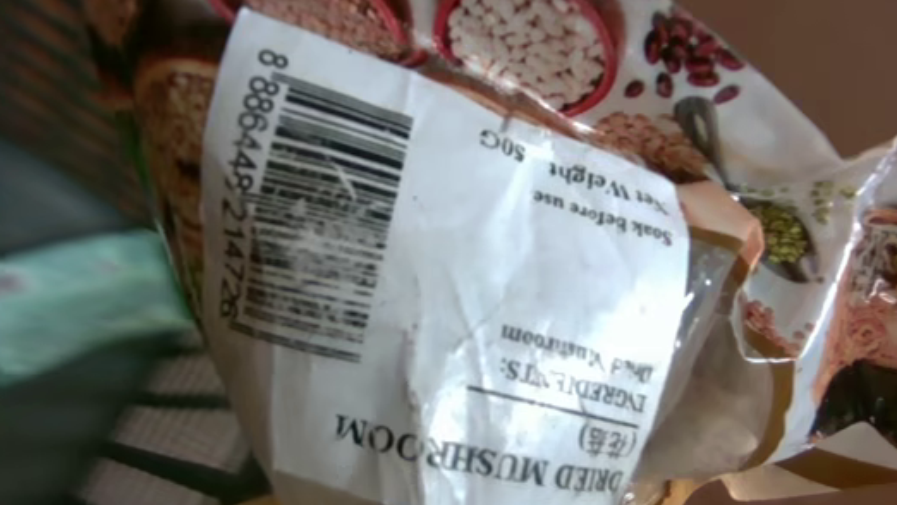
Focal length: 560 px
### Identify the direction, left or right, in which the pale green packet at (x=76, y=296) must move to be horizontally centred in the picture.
right

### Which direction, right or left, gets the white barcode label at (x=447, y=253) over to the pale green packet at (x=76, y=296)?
left

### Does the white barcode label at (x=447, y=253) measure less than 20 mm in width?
no

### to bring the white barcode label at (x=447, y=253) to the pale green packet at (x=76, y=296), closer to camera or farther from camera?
farther

